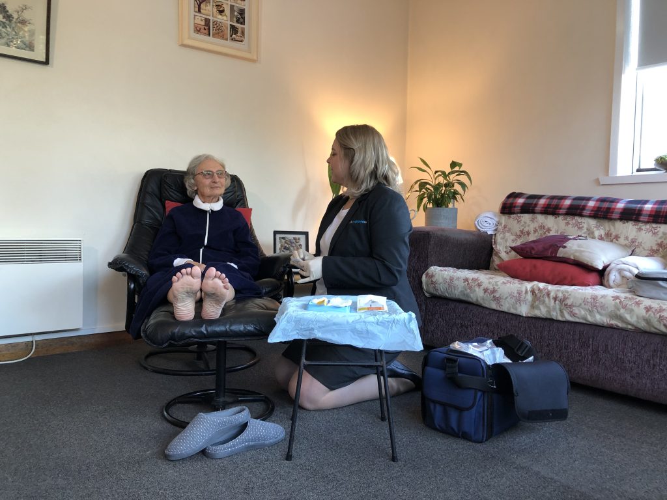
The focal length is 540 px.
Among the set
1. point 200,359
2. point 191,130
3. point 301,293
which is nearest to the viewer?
point 200,359

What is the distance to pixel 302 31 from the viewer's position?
367 centimetres

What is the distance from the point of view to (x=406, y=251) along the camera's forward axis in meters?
1.93

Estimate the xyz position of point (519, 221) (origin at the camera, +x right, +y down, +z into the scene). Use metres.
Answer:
(1.08, -0.16, 3.10)

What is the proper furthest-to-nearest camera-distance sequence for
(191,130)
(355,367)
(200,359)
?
(191,130)
(200,359)
(355,367)

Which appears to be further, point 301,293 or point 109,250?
point 301,293

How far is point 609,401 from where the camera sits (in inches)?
84.7

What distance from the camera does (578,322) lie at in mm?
2254

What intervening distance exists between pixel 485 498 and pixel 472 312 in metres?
1.39

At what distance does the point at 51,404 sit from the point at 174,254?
777mm

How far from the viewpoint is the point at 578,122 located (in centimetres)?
321

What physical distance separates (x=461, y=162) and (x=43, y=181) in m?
2.71

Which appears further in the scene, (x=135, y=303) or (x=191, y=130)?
(x=191, y=130)

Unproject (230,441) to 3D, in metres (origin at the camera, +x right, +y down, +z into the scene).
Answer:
(-0.30, 0.57, 1.59)

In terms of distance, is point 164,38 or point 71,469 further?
point 164,38

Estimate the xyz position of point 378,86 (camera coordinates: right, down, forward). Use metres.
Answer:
(0.34, -1.25, 4.12)

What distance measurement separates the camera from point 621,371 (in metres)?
2.10

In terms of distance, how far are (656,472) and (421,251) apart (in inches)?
62.9

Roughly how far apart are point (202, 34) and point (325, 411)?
2385 millimetres

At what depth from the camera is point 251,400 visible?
204 centimetres

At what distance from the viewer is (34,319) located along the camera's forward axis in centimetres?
265

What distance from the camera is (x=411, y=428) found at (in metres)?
1.81

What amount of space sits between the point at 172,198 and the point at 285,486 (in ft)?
6.09
